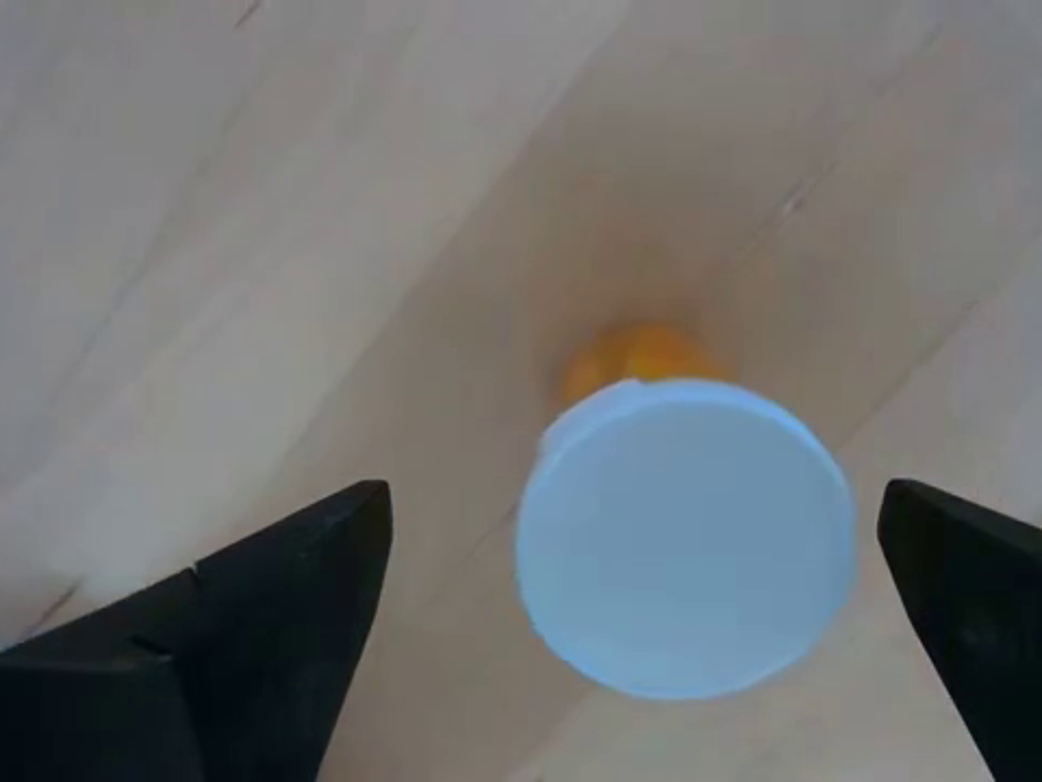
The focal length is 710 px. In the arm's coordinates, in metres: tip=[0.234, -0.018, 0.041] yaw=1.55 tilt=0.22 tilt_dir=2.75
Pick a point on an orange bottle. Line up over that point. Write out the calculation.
Orange bottle: at (682, 522)
Spot straight below the gripper: (633, 520)
Offset right in the picture: about 0.004 m
Offset up in the picture: about 0.006 m
Picture right, in the arm's axes = (cos(yaw), sin(yaw)) = (cos(1.55), sin(1.55)) = (0.021, 1.000)
Picture up, in the arm's axes = (-sin(yaw), cos(yaw)) = (-1.000, 0.021)
Move = offset right * picture right + offset up * picture up = 0.004 * (0.021, 1.000) + 0.006 * (-1.000, 0.021) = (-0.006, 0.004) m
Target = tip + move = (0.234, -0.018) + (-0.006, 0.004) = (0.228, -0.014) m
Length of the move = sqrt((-0.006)^2 + 0.004^2) = 0.007 m
Lined up before moving (within 0.02 m)? 0.007 < 0.02, so yes
